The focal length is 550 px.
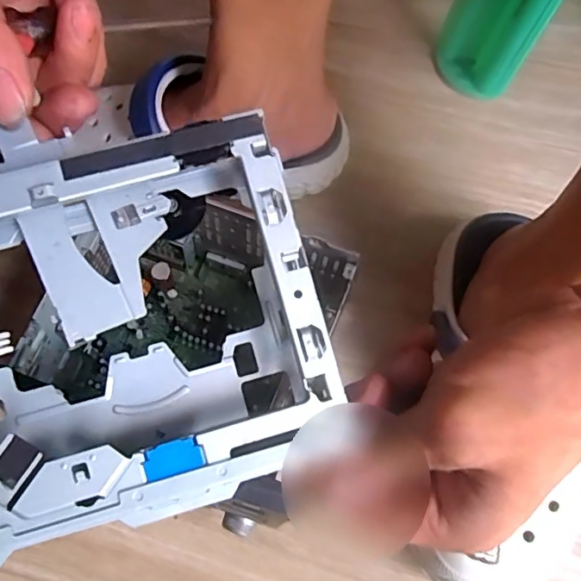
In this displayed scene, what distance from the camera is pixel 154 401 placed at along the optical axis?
21.0 cm

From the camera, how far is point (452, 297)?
1.342ft

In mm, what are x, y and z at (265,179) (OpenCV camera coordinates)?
(-10, -39, 203)

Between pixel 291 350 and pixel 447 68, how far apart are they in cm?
42.2

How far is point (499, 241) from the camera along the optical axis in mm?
417

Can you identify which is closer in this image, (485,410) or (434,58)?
(485,410)

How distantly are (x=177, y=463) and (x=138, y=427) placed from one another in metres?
0.032

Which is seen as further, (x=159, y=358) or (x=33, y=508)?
(x=159, y=358)

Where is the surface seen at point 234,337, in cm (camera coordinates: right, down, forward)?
(-2.3, 2.0, 21.8)

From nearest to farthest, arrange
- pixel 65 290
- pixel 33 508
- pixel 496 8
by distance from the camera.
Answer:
pixel 33 508 → pixel 65 290 → pixel 496 8

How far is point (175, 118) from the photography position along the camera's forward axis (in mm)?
401

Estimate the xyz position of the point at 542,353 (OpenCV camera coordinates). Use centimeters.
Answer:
(8.1, 2.1, 18.5)

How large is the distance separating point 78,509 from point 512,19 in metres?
0.506

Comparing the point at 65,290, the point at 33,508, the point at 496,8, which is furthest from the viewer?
the point at 496,8

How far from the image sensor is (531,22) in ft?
1.536

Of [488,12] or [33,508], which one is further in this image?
[488,12]

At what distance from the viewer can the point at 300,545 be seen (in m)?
0.394

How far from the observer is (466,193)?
51.1 centimetres

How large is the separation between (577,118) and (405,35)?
0.566ft

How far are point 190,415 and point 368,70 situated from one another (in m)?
0.412

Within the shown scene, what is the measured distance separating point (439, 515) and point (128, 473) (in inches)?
4.42

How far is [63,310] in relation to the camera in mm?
200

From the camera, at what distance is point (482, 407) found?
0.593ft
